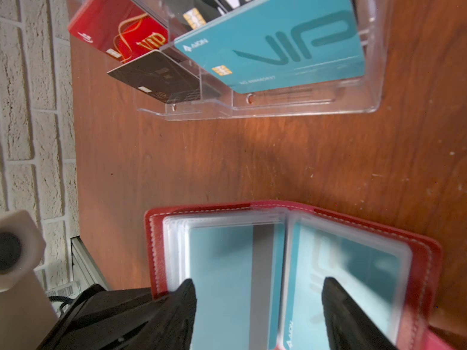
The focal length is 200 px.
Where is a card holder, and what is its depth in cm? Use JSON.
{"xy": [257, 253], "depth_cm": 11.5}
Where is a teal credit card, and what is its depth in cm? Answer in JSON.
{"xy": [279, 44], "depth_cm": 8.9}
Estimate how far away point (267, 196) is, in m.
0.145
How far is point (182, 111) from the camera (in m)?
0.196
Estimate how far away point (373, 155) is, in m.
0.102
